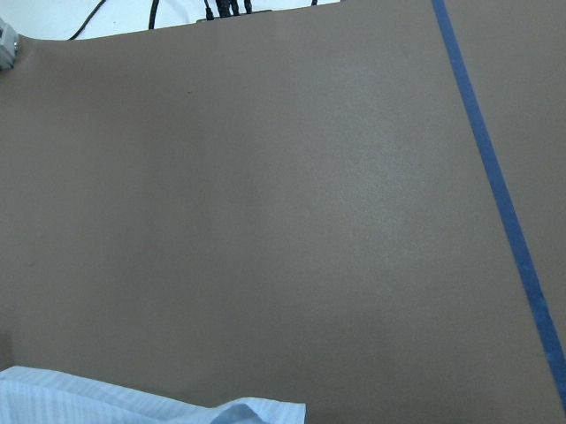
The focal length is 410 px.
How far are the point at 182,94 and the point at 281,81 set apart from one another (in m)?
0.082

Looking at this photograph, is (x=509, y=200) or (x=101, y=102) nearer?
(x=509, y=200)

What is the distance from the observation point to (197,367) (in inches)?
9.69

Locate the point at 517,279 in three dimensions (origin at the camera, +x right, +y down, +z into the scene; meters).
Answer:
(0.143, 0.042, 0.249)

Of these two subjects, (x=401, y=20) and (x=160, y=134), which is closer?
(x=160, y=134)

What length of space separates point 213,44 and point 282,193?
159mm

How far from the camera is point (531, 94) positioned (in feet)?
0.995

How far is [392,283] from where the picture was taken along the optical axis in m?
0.256

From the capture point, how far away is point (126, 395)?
0.242 metres

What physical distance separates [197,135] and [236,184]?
0.181 feet

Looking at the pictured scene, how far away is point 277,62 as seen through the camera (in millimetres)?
340

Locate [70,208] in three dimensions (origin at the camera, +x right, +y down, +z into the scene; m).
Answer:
(-0.158, -0.002, 0.301)

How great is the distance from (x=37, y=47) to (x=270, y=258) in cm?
29.5

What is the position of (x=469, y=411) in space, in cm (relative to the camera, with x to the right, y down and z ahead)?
(10.1, 11.0, 22.3)

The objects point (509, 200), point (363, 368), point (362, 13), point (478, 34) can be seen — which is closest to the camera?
point (363, 368)

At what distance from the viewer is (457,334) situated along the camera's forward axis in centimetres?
24.0

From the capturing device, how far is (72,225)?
0.295 metres

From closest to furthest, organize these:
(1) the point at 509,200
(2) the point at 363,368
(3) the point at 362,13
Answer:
(2) the point at 363,368 → (1) the point at 509,200 → (3) the point at 362,13

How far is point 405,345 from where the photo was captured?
24.0 centimetres

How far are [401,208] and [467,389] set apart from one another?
115 millimetres

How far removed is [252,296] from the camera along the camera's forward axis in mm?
261

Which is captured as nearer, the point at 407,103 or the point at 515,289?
the point at 515,289

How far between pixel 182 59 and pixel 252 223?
0.169 meters
